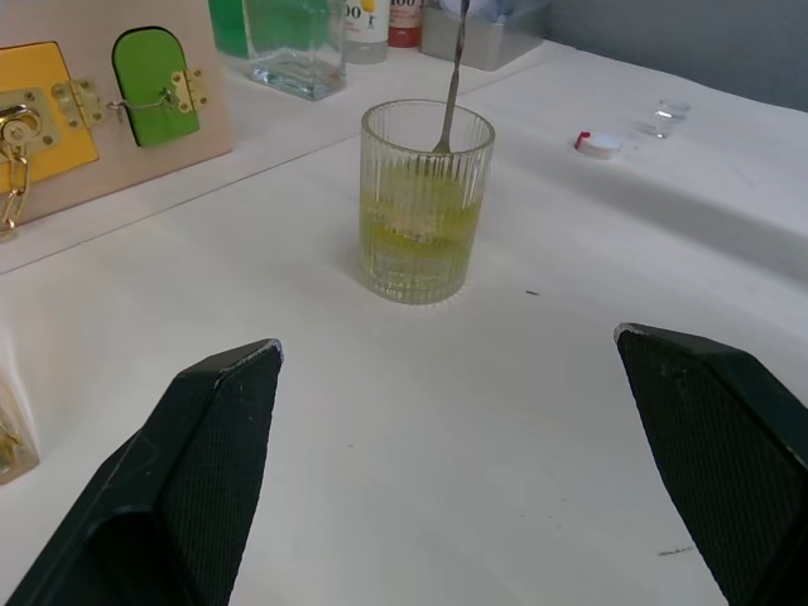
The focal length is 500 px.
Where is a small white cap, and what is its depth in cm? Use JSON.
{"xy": [601, 145], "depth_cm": 43.9}
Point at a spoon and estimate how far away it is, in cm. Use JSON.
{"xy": [445, 135], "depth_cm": 27.4}
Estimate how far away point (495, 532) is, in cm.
19.3
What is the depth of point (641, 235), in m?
0.357
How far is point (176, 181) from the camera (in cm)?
36.3
